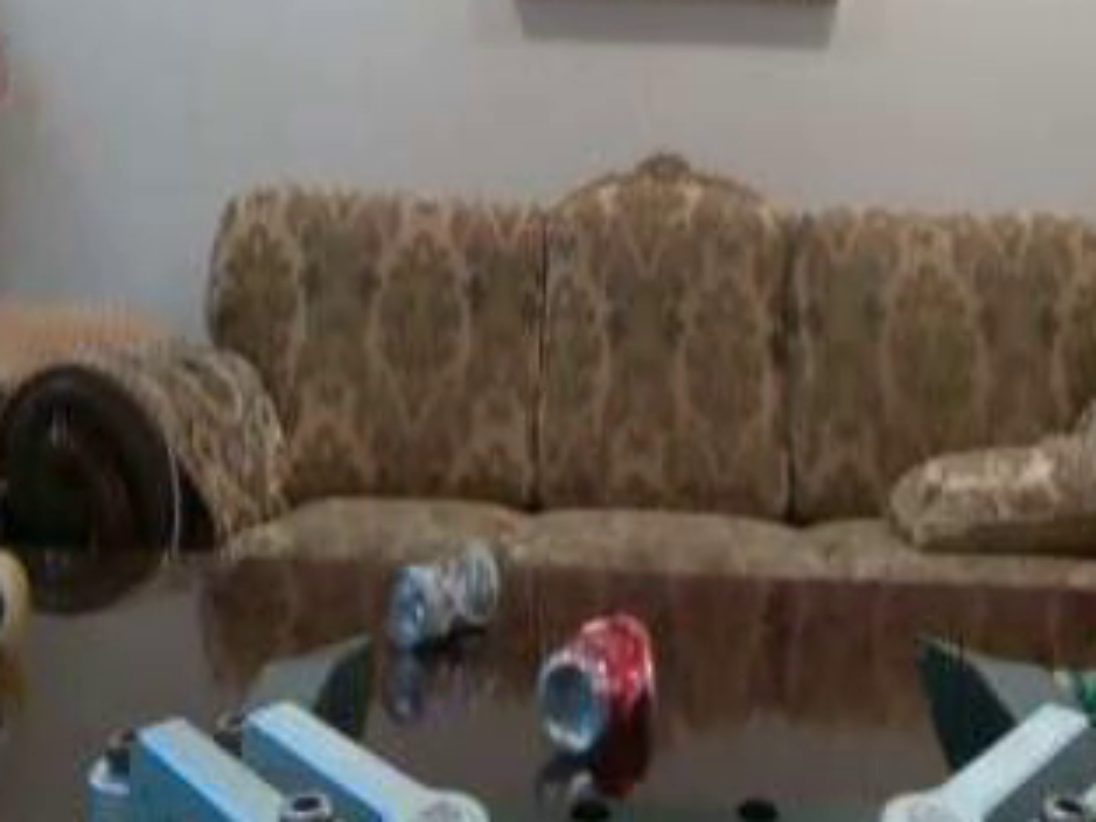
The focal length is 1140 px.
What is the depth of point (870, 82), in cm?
279.1
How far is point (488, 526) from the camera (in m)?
2.135
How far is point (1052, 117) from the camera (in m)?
2.773
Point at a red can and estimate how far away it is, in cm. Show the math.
Location: (597, 680)
Edge pixels: (561, 646), (635, 720)
Apparent size = √((635 − 561)² + (720 − 646)²) = 105 px
Actual size ≈ 7.2 cm
Depth = focal length × actual size ÷ apparent size = 1140 × 7.2 ÷ 105 = 78.2 cm
